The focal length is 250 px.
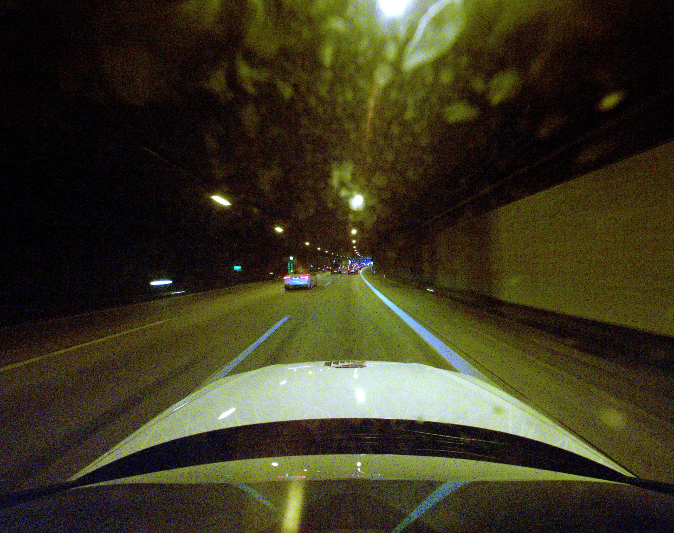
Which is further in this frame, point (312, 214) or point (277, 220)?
point (312, 214)

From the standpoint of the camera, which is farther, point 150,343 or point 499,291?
point 499,291

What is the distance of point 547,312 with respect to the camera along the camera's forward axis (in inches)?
272

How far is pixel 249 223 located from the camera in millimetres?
22766

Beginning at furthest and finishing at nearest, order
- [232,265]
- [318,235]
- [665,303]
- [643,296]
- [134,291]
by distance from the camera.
[318,235] → [232,265] → [134,291] → [643,296] → [665,303]

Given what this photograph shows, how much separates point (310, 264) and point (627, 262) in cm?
5895

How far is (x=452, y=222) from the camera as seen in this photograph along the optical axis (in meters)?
12.8

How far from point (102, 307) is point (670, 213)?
16.0 m

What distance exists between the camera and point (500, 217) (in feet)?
28.6

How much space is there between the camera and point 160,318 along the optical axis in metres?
7.66

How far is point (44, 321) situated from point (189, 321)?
4.37m

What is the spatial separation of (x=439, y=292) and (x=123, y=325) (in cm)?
1256

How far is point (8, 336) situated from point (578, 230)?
13261 mm

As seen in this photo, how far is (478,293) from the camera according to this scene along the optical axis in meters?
10.4

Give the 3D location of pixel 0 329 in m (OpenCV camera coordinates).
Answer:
(-8.67, 1.62, 6.41)

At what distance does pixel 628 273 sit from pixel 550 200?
255cm

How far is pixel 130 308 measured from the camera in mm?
9651

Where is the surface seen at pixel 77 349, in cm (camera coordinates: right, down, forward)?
(-504, 158, 481)

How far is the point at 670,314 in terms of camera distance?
14.0 feet

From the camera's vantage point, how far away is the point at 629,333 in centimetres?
483

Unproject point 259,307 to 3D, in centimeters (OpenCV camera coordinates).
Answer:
(-312, 160, 957)

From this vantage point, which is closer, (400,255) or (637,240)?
(637,240)

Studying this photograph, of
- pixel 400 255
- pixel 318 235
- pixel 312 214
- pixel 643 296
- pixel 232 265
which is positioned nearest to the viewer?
pixel 643 296
